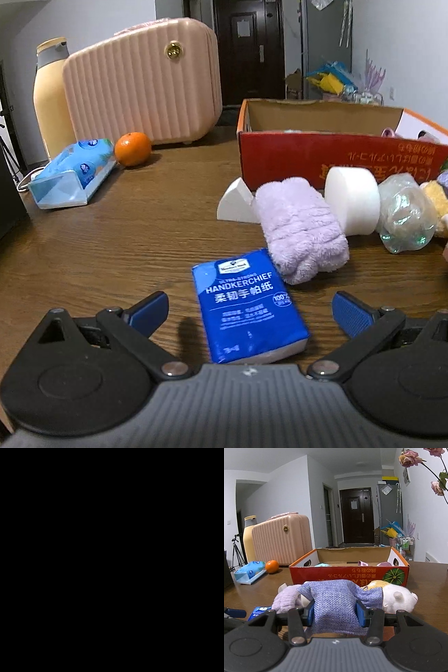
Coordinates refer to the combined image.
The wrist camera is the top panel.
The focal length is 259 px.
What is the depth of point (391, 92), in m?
1.438
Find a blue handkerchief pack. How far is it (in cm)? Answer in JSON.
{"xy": [247, 303], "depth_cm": 14.3}
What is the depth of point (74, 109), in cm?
38.4
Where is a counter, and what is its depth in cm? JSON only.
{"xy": [115, 241], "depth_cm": 23.7}
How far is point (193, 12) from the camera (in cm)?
279.1
